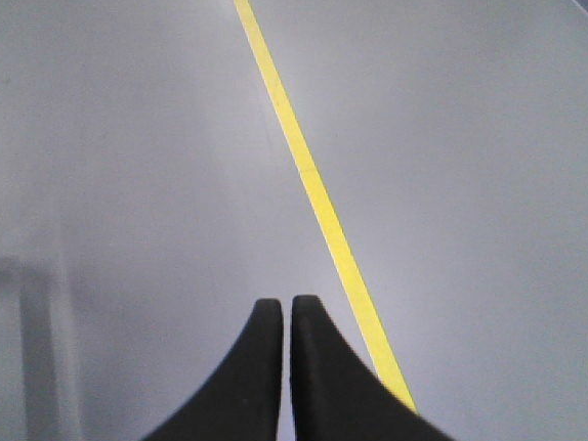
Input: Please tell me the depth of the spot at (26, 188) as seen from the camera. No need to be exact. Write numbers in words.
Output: One hundred twenty-five centimetres.
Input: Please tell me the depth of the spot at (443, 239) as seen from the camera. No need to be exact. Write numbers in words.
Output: One hundred thirty-five centimetres.
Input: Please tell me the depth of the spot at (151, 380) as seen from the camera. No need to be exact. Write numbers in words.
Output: One hundred five centimetres.
